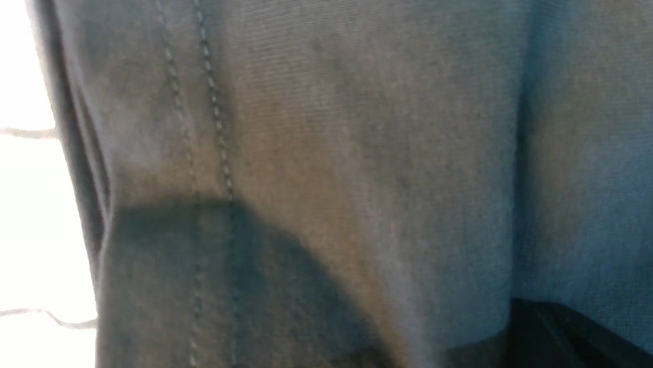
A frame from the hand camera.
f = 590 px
How far apart are pixel (260, 113) and pixel (216, 288) in real space, point to point? A rough figure will do.

roughly 3 cm

Along the viewing direction, how far away is pixel (554, 276)? A rough figure will do.

roughly 11 cm

What's the range from the camera to pixel (216, 288)? A rough figure will do.

roughly 10 cm

What's the camera depth reading for pixel (260, 113)? A rough figure will do.

roughly 10 cm

